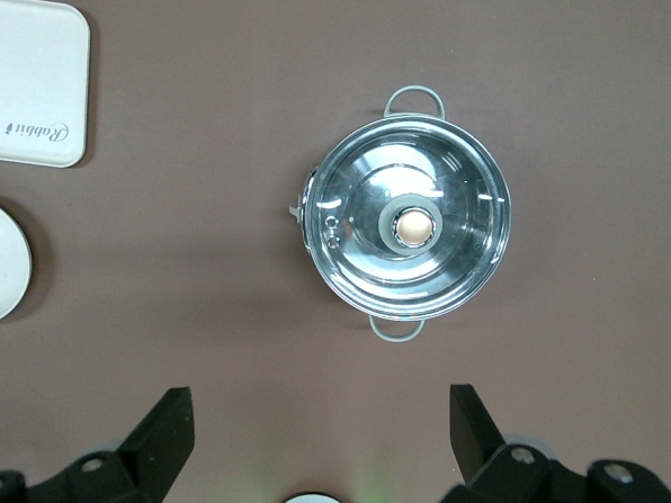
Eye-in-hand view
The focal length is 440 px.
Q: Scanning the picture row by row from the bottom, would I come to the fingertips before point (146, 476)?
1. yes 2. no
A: 2. no
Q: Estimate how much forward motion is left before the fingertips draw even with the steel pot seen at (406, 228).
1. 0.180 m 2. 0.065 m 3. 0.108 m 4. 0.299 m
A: 4. 0.299 m
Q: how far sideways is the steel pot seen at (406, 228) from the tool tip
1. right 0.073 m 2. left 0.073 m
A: 1. right 0.073 m
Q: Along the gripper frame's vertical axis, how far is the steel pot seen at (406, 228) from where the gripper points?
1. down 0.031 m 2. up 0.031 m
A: 2. up 0.031 m
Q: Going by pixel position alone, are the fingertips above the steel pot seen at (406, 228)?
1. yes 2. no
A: 2. no
